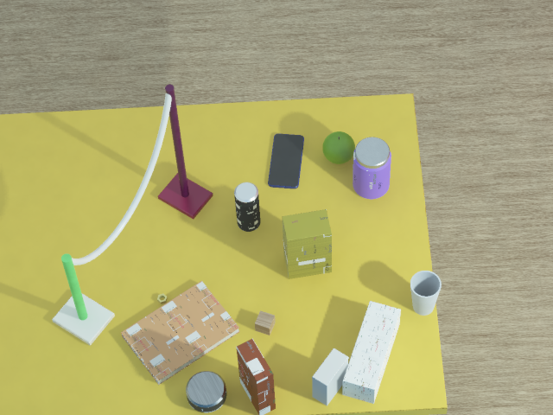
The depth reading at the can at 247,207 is 3.42 m.
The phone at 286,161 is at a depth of 3.61 m.
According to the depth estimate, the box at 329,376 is 3.21 m from the camera.
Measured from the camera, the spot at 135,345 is 3.35 m away.
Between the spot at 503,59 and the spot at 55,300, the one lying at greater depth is the spot at 503,59.
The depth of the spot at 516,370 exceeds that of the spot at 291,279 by 0.72 m.
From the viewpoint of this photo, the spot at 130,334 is 3.37 m away.
